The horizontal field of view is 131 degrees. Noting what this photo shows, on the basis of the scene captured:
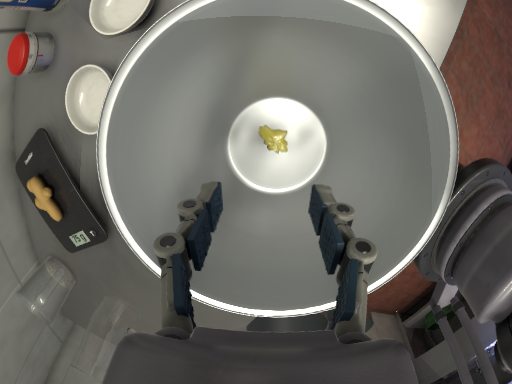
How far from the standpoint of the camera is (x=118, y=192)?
14.7 centimetres

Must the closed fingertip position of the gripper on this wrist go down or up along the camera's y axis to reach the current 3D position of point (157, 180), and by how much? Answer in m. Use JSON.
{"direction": "up", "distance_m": 0.022}

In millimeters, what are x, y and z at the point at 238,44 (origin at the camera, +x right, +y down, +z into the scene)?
(-13, -113, 146)

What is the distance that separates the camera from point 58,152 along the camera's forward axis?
25.5cm

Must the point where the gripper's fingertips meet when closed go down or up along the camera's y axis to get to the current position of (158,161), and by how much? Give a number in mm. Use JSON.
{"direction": "up", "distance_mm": 39}

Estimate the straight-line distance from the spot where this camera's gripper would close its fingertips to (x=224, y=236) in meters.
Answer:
0.12

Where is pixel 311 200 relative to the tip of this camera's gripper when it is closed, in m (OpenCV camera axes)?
(0.031, -0.005, 0.009)

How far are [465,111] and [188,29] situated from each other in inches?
60.70

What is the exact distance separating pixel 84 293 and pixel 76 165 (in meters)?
0.42

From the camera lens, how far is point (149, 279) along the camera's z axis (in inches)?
14.74

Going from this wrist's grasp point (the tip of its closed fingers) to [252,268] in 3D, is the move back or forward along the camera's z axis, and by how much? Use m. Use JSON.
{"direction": "forward", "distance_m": 0.092}

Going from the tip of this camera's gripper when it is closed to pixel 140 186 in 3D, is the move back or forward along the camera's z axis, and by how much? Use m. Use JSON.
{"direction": "forward", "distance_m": 0.033}

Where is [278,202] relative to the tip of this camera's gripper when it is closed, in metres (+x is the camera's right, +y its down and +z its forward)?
(0.020, 0.001, 0.126)

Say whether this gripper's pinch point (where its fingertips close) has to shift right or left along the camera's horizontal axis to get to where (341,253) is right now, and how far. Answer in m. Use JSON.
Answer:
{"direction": "right", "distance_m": 0.037}

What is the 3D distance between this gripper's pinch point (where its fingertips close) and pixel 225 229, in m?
0.12

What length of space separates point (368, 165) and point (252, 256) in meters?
0.16

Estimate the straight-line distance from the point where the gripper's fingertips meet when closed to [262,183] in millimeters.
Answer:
127

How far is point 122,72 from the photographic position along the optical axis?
3.93 inches

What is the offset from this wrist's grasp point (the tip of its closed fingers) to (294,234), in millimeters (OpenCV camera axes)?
(38, 38, 113)

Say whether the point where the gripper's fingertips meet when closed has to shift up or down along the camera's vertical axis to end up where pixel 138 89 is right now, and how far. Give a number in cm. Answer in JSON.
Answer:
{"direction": "up", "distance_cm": 7.8}
